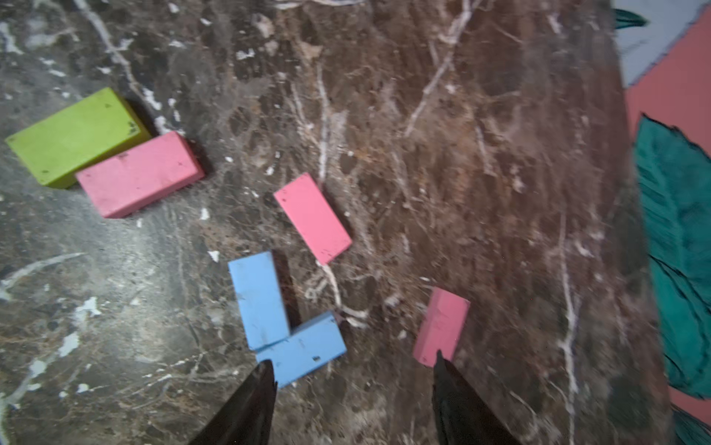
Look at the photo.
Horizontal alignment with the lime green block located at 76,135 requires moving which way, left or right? left
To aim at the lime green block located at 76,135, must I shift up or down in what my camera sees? up
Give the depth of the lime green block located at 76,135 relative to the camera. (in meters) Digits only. 0.147
